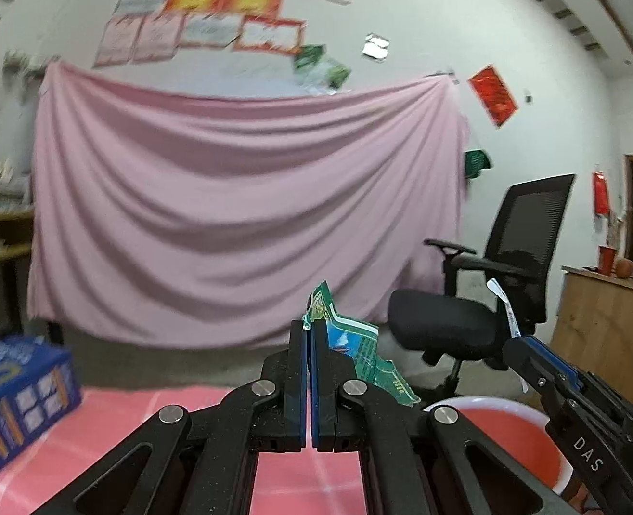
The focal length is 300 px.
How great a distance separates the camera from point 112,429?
242mm

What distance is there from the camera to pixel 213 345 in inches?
40.53

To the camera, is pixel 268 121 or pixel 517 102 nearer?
pixel 268 121

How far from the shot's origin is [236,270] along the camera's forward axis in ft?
3.403

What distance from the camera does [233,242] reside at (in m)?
1.024

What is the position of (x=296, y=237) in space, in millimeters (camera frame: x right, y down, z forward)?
(-72, -74, 1084)

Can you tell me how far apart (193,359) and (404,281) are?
37.48 inches

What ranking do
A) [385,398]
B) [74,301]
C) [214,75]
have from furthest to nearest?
[214,75], [74,301], [385,398]

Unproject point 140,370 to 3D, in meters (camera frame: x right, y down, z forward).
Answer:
(-0.767, 0.502, 1.061)

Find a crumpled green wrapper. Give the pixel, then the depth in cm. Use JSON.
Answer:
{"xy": [365, 357], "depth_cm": 13.9}

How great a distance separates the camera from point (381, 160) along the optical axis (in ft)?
3.711

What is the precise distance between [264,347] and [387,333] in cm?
55.1

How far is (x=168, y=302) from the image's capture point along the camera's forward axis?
978mm

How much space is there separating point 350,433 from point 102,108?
1.255 meters

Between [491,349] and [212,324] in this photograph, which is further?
[212,324]

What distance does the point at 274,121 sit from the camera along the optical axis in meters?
1.002

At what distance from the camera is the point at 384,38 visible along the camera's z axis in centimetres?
110.2

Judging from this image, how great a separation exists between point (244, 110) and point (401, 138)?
0.650m
